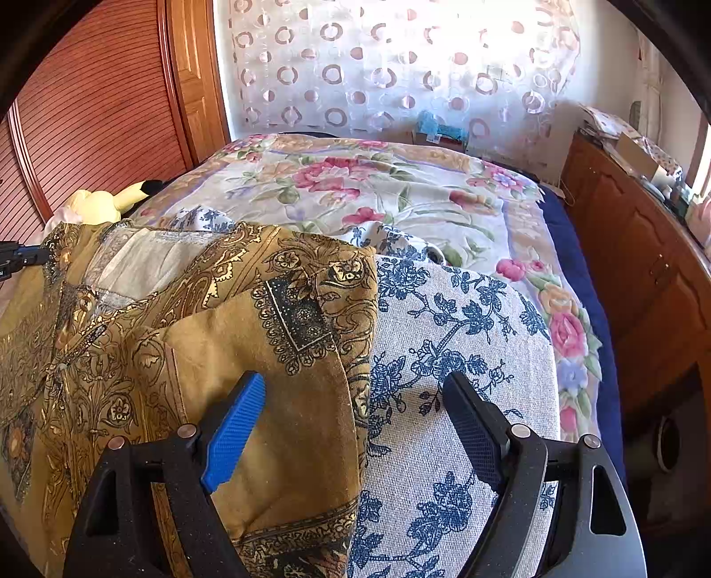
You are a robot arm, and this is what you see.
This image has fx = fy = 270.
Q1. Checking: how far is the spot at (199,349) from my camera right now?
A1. 97 mm

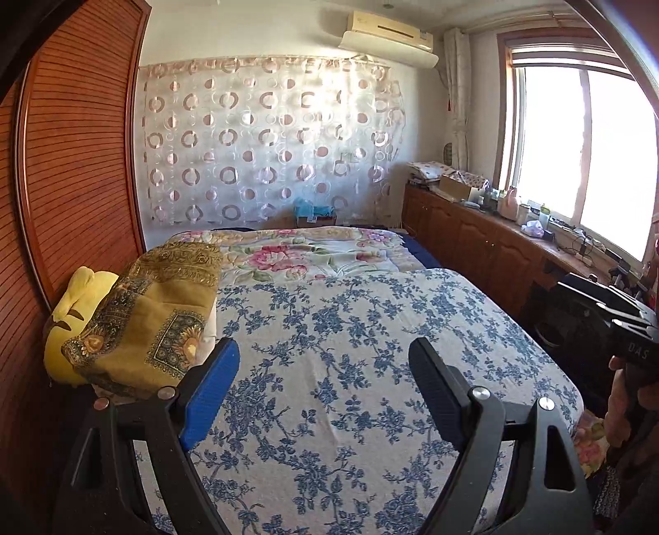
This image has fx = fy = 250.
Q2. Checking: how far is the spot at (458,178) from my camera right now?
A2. 1710 mm

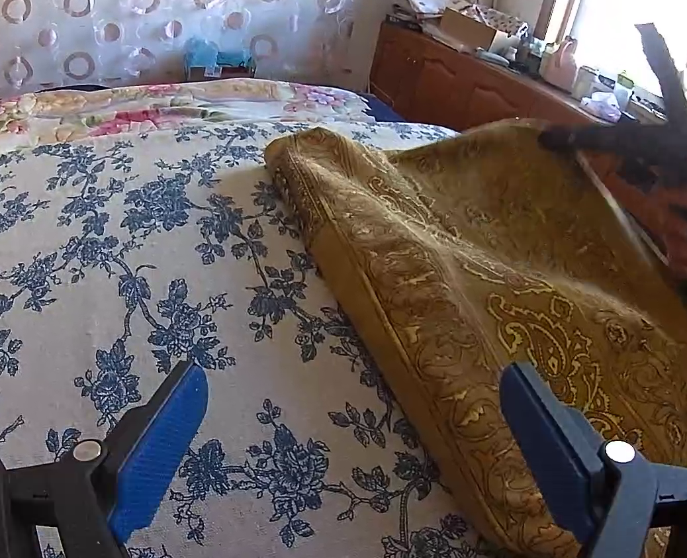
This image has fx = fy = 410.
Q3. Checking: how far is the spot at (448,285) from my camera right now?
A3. 192 mm

